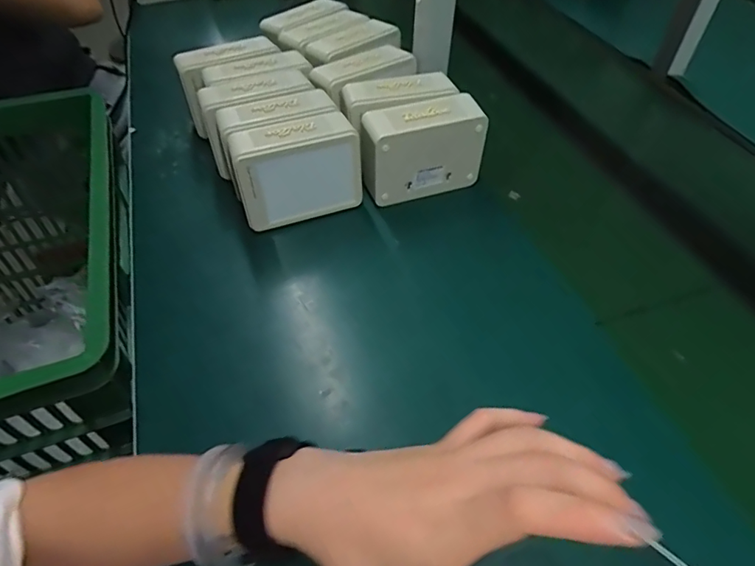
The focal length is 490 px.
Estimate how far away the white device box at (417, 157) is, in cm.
58.3
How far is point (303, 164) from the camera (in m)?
0.531
